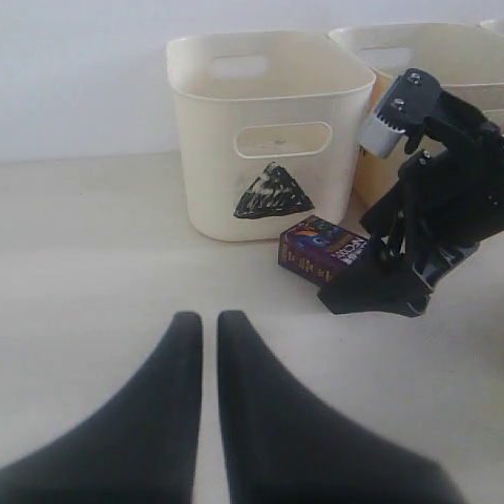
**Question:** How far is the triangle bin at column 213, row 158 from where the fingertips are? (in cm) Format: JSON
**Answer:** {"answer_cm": 32.4}

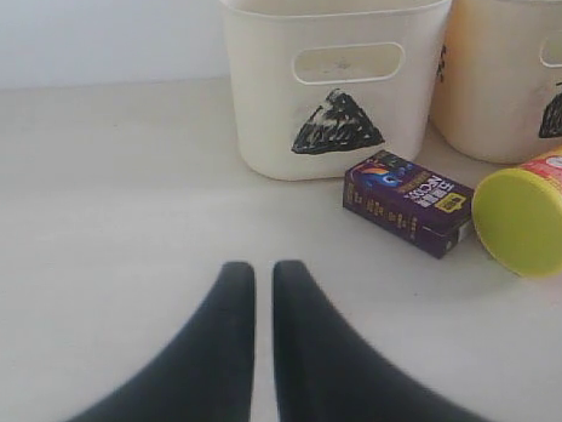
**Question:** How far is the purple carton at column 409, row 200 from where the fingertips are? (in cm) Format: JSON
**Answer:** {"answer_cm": 29.8}

